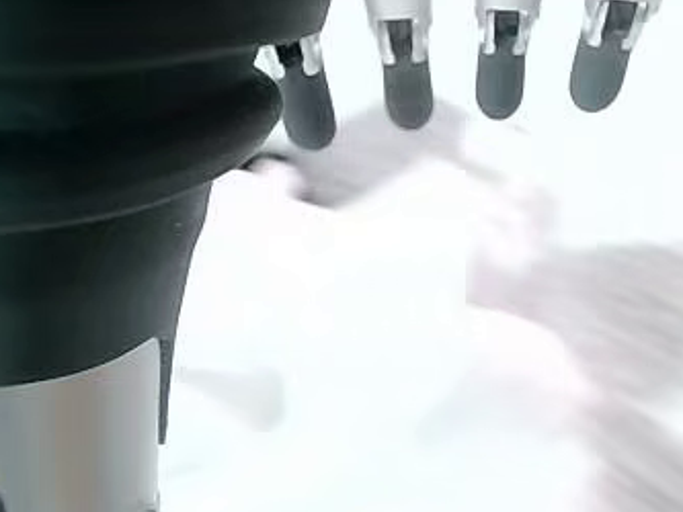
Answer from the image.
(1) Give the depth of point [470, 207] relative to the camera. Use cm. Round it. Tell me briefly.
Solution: Point [470, 207] appears at a camera distance of 33 centimetres.
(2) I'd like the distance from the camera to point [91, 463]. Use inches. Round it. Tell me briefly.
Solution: From where the picture was taken, point [91, 463] is about 3 inches away.
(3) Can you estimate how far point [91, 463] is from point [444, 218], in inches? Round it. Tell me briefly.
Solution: The distance from point [444, 218] to point [91, 463] is 11 inches.
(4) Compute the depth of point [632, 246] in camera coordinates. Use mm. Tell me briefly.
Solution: From the lens, point [632, 246] is about 267 millimetres away.
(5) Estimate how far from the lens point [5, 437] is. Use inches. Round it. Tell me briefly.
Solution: Along the camera's viewing axis, point [5, 437] is 3 inches out.
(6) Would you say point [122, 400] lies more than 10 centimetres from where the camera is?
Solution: No
